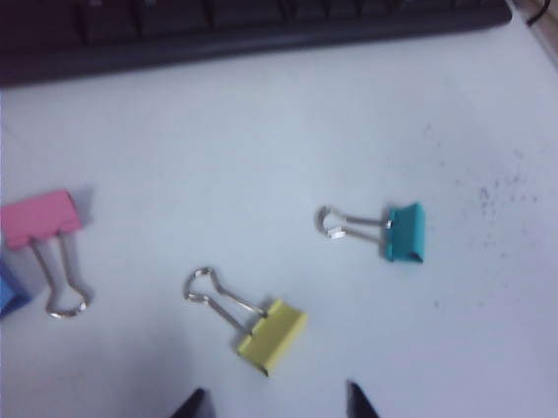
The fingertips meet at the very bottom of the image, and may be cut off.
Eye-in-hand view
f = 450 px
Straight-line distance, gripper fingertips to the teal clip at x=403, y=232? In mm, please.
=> It measures 121 millimetres.
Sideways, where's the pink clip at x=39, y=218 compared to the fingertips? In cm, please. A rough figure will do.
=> Best guess: 10 centimetres left.
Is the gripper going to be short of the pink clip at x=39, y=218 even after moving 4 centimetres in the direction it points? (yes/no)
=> Yes
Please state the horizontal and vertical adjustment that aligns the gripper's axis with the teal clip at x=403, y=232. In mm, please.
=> Shift 45 millimetres right and 23 millimetres down.
